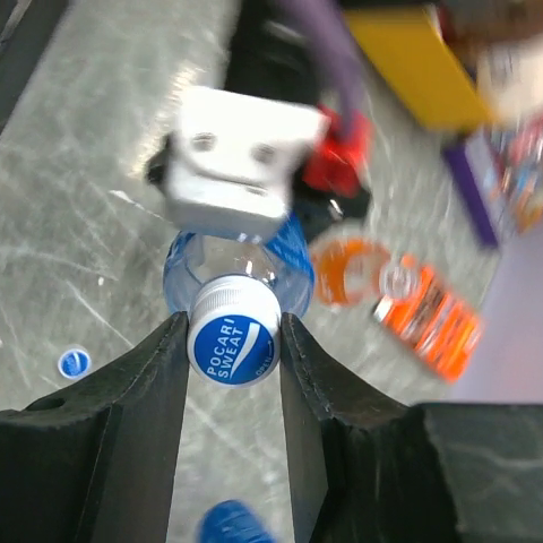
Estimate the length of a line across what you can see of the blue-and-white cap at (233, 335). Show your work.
Actual span ≈ 3.6 cm
Edges: (231, 387), (236, 276)
Span in pixels = √((236 − 231)² + (387 − 276)²) = 111 px
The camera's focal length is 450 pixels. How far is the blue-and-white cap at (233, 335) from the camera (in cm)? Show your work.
Distance = focal length × actual span / span in pixels = 450 × 3.6 / 111 = 14.6 cm
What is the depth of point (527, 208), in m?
0.687
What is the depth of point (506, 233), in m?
0.676
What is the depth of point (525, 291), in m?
0.699
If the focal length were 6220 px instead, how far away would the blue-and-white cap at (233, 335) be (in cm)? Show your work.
Distance = focal length × actual span / span in pixels = 6220 × 3.6 / 111 = 201.7 cm
